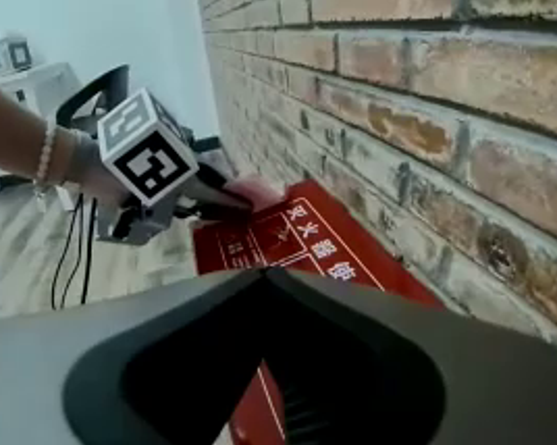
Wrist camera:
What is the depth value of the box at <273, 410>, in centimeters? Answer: 23.4
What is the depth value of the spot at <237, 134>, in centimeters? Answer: 126.0
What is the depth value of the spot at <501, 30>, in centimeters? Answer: 14.0
